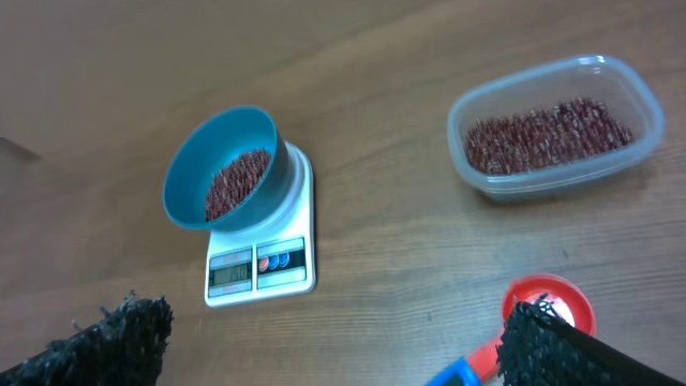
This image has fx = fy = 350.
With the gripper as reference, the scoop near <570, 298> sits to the right.
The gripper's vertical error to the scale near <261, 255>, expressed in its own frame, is 17.8 cm down.
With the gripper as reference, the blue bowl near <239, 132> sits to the left.
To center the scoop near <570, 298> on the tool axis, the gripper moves 18.6 cm right and 12.3 cm down.
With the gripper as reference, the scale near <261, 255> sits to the left.
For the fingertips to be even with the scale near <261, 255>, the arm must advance 28.4 cm.
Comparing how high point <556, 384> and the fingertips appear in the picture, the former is lower.
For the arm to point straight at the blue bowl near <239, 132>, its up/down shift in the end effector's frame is 5.2 cm down.
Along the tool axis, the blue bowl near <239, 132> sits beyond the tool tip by 39.3 cm.
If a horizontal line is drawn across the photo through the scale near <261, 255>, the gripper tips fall below it.
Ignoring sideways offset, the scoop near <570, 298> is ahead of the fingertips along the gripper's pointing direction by 14.7 cm.
